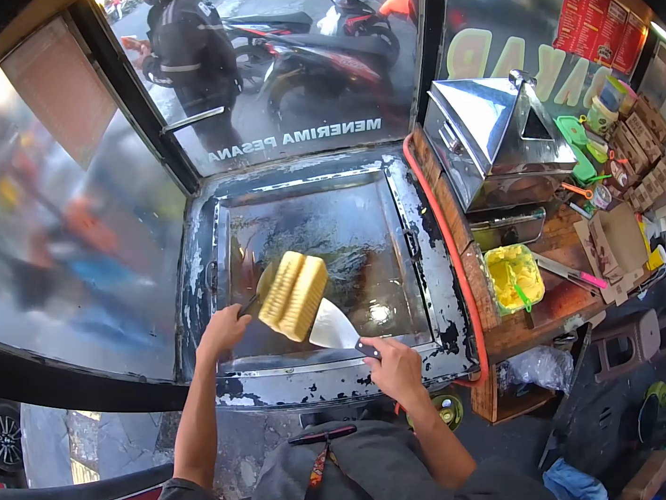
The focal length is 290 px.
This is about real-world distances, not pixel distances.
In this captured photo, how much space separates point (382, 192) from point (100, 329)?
1.21 m

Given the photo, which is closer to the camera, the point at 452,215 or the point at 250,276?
the point at 452,215

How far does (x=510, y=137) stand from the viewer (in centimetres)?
46.1

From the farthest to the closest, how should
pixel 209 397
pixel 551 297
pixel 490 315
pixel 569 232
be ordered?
1. pixel 569 232
2. pixel 551 297
3. pixel 490 315
4. pixel 209 397

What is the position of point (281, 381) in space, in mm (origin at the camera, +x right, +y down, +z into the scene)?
(-110, 294, 593)

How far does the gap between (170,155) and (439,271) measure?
0.78m

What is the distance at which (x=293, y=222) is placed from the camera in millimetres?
799

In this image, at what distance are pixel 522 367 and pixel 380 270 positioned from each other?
1.762 ft

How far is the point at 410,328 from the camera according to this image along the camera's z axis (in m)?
0.64

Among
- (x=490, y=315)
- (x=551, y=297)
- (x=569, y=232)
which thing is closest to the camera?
(x=490, y=315)

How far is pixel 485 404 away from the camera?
0.65m

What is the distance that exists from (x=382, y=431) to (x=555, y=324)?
0.54 m

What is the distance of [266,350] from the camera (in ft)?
2.12

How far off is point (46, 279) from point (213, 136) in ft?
3.32

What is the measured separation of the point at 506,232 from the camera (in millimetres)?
648

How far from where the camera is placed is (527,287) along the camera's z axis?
556 millimetres

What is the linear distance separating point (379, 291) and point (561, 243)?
605 mm

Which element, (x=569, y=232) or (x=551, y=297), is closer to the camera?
(x=551, y=297)

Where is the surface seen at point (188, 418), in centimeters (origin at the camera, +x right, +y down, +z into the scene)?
(-21.9, 26.7, 35.4)

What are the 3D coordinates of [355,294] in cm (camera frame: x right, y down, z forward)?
(5.4, 10.7, 69.4)

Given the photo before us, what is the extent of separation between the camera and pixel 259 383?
1.944 feet

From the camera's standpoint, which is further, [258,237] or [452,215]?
[258,237]

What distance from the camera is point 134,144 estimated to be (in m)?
1.03
